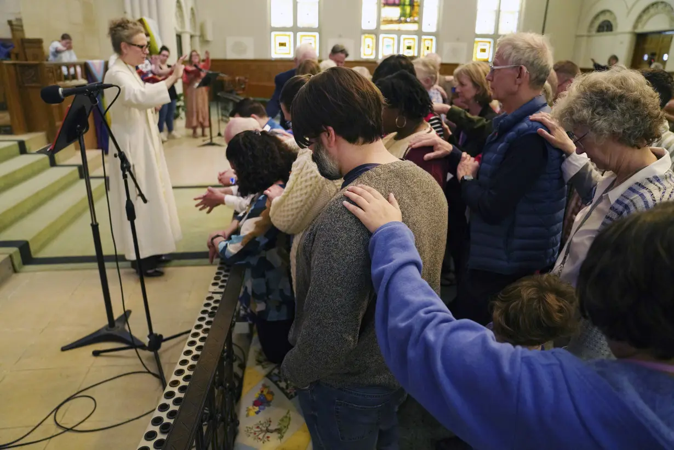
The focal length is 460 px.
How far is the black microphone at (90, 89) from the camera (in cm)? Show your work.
Edges: (41, 90), (114, 86)
Actual span across the view: about 33.1 cm
Apparent span = sqrt((114 - 41)^2 + (90 - 86)^2) = 73 px
Distance from the camera = focal length * actual span / apparent span = 460 * 33.1 / 73 = 208.6 cm
